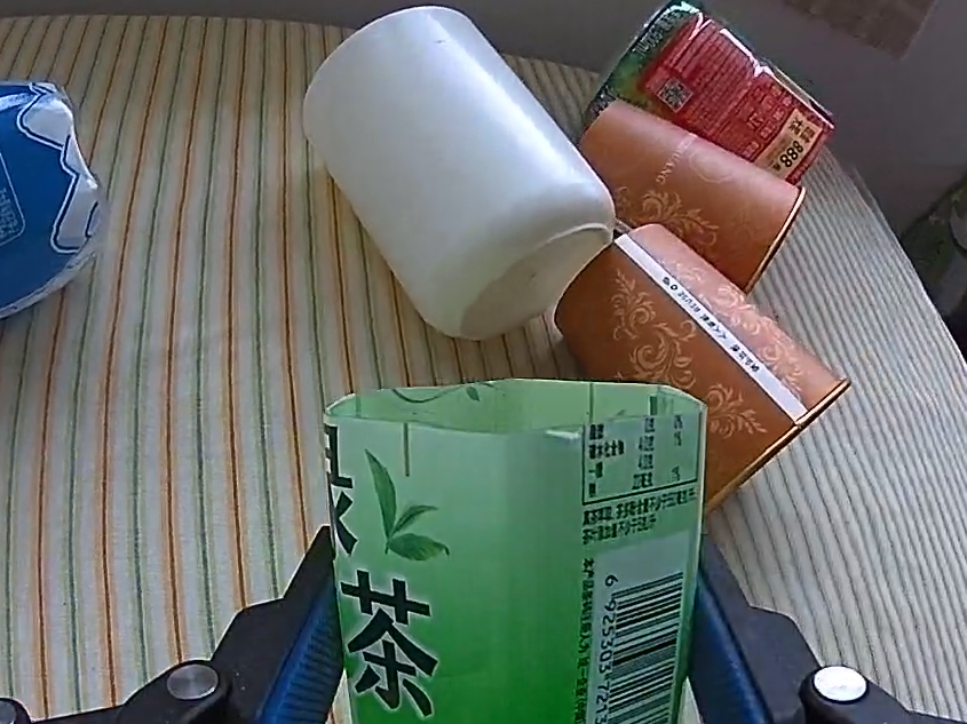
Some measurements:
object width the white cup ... 67 mm.
